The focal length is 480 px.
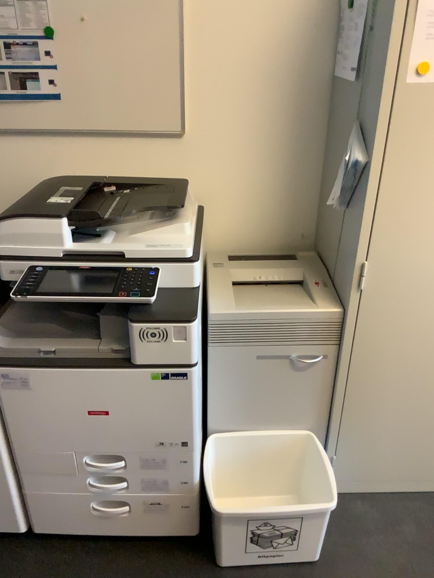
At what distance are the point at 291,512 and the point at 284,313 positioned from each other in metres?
0.63

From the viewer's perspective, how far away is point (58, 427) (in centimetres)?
145

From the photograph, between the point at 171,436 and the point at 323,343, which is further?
the point at 323,343

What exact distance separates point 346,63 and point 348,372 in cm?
103

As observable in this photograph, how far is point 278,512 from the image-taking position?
1519 millimetres

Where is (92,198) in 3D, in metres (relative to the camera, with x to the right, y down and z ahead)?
(-0.39, -0.27, 1.51)

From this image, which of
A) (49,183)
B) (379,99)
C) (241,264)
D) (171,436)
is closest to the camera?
(379,99)

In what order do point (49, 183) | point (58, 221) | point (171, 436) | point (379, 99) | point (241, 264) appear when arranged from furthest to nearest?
point (241, 264) → point (49, 183) → point (171, 436) → point (58, 221) → point (379, 99)

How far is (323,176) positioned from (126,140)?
734 mm

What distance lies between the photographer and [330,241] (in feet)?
5.76

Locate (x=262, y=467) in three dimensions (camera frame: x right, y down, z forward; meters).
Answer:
(0.17, 0.70, 1.80)

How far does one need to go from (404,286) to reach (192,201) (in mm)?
830

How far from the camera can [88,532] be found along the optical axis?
1667 millimetres

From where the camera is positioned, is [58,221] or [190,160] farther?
[190,160]

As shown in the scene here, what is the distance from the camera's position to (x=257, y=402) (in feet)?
5.54

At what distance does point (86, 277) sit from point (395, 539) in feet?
4.63

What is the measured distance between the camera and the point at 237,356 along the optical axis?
1.60 m

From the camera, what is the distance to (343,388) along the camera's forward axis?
5.44ft

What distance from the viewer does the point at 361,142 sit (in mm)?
1338

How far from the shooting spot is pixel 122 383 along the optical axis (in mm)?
1364

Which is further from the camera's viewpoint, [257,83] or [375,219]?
[257,83]

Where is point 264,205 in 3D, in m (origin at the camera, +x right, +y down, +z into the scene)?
(0.19, -0.30, 1.87)

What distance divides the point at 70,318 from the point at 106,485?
0.58 metres
